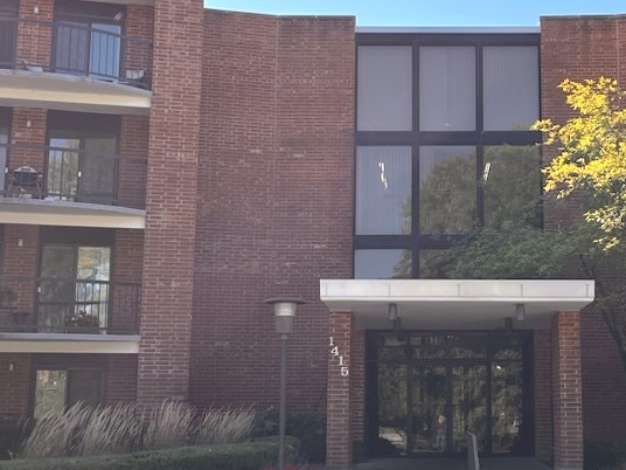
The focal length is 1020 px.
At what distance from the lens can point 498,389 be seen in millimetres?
22907

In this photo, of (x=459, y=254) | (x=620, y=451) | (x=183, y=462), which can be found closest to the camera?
(x=183, y=462)

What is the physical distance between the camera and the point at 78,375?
22.6 meters

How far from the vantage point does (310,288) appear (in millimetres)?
22957

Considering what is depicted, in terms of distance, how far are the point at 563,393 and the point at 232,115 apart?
1033 centimetres

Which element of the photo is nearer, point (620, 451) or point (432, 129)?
point (620, 451)

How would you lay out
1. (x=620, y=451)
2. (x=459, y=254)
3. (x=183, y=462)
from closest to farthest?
(x=183, y=462), (x=620, y=451), (x=459, y=254)

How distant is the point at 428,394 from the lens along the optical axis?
23.1 m

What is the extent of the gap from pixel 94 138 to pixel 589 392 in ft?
39.8

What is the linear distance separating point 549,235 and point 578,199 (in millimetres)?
2122

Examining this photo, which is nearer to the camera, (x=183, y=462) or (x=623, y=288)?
(x=183, y=462)

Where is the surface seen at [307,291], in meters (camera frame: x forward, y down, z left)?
(22.93, 1.25, 0.09)

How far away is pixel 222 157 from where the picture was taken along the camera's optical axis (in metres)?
23.6

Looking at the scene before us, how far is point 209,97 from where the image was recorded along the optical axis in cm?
2380

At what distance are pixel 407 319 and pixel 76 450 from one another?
692cm

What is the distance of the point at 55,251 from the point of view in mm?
23004

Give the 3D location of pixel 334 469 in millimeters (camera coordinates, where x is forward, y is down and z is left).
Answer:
(18266, 4135, -399)

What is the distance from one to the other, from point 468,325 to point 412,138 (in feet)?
14.9

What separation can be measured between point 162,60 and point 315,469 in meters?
9.58

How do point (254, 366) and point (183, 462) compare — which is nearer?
point (183, 462)

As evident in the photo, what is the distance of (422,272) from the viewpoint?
74.2 feet

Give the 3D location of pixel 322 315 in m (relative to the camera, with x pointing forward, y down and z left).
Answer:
(22.63, 1.75, -0.24)

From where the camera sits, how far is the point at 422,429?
904 inches
